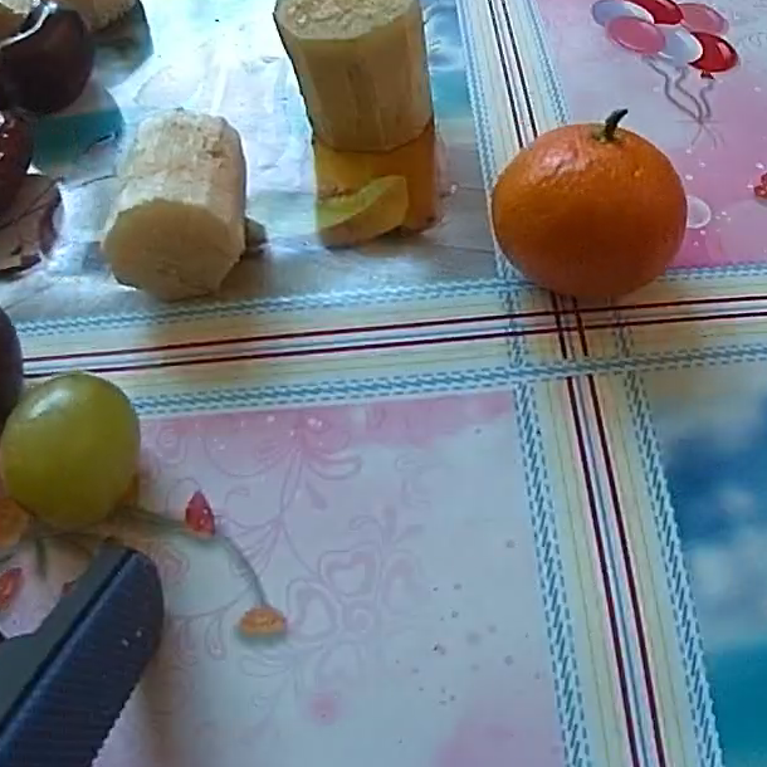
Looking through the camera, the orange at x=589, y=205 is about 0.118 m away.
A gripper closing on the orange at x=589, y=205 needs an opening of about 0.030 m.
